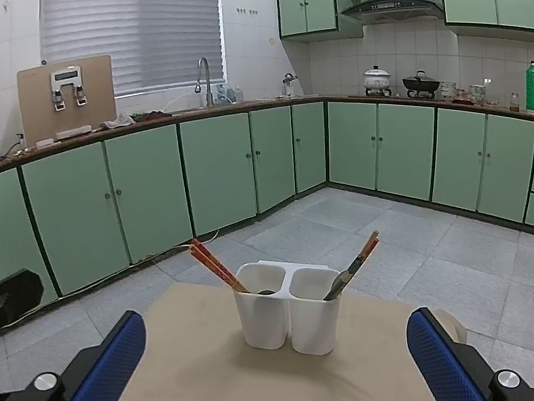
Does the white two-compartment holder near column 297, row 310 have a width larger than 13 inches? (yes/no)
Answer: no
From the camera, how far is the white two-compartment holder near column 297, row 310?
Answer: The depth of the white two-compartment holder near column 297, row 310 is 42.6 centimetres.
